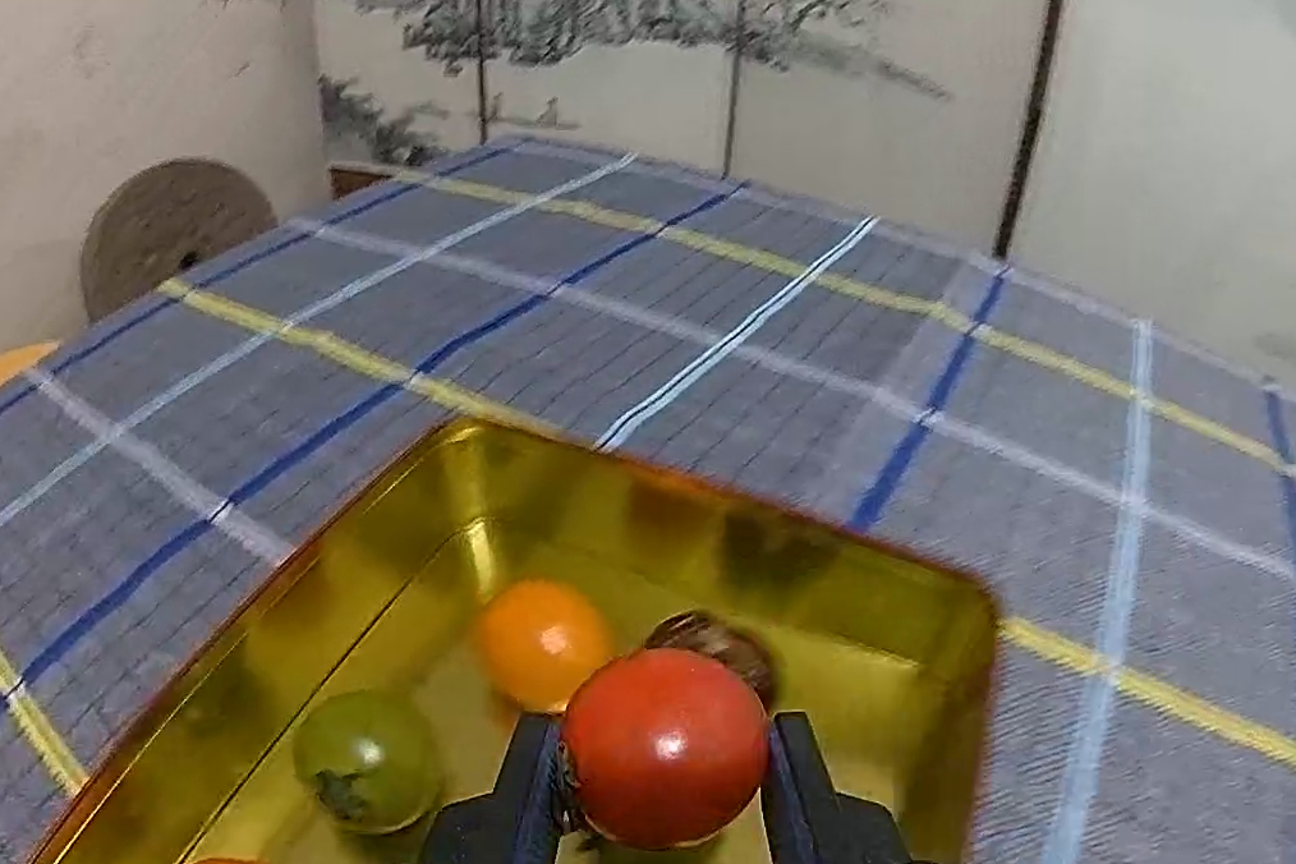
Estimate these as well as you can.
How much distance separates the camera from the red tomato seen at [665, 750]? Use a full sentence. Looking through the camera, the red tomato seen at [665, 750] is about 11 centimetres away.
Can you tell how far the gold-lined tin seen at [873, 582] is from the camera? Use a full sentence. Seen from the camera, the gold-lined tin seen at [873, 582] lies at a depth of 22 centimetres.
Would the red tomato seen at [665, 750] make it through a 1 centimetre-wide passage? No.
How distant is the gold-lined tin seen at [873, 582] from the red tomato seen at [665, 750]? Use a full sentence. In the real scene, the red tomato seen at [665, 750] and the gold-lined tin seen at [873, 582] are separated by 13 centimetres, point to point.
